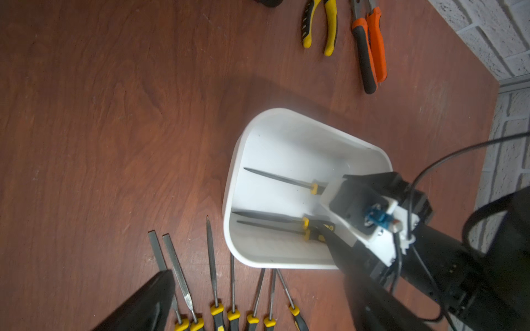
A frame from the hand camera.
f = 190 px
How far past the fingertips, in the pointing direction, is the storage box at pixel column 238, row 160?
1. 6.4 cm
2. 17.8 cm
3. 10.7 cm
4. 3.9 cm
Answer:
3.
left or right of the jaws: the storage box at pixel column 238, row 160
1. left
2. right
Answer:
1.
